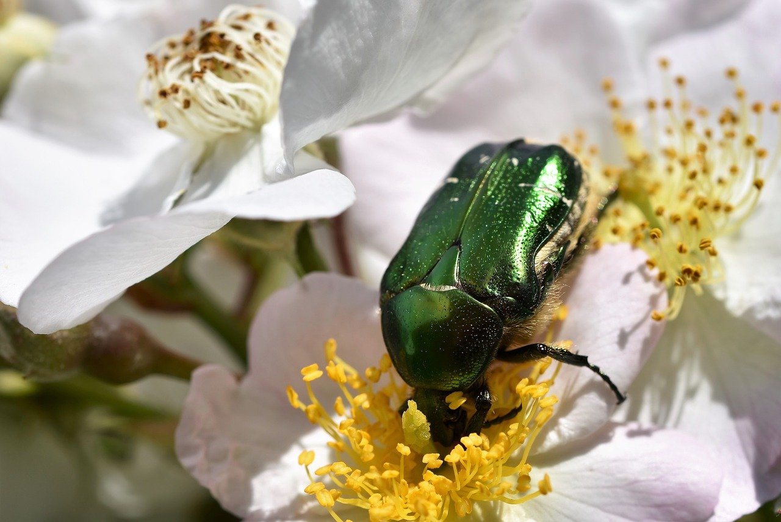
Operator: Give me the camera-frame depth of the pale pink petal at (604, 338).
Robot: 0.070 metres.
